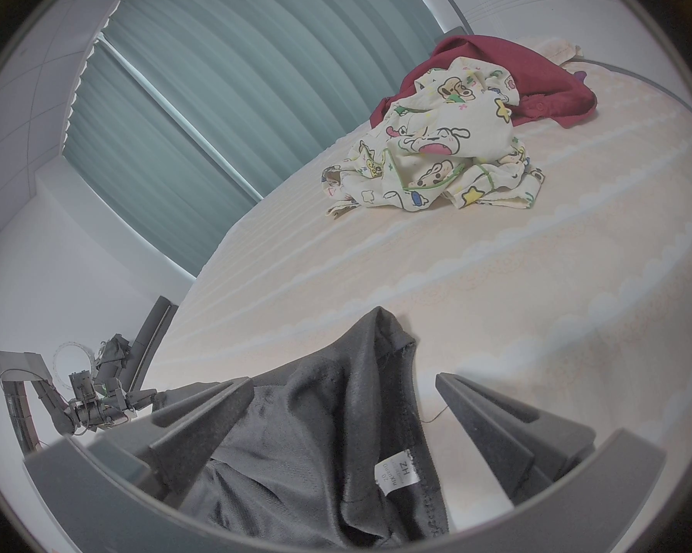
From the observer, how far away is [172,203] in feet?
4.75

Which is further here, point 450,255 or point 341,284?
point 341,284

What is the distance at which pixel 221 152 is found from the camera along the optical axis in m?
1.23

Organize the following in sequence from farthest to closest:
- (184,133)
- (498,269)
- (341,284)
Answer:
(184,133)
(341,284)
(498,269)

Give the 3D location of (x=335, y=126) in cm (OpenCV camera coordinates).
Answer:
(-6.3, -102.1, 117.4)

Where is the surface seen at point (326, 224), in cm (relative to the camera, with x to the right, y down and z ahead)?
(-3.2, -8.6, 32.6)

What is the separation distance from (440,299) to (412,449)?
0.10 m

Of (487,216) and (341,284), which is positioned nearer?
(487,216)

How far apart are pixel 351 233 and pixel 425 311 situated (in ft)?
0.51

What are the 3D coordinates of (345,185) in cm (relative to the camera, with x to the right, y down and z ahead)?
(0.0, -13.5, 28.1)

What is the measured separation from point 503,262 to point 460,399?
0.337 ft

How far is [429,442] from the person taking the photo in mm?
86

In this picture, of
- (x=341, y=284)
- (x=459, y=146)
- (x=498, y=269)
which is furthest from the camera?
(x=341, y=284)

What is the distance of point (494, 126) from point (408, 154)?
3.48 inches

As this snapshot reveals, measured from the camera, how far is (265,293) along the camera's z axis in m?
0.31

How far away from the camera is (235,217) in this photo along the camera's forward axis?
1.65 m

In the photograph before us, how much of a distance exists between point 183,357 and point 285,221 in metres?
0.45

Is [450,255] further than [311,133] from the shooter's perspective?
No

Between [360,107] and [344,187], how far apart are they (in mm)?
1267

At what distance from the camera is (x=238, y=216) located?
163.9cm

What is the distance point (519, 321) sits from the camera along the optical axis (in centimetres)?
9.4

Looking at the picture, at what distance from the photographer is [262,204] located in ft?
3.50

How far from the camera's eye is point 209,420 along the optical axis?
5.3 centimetres
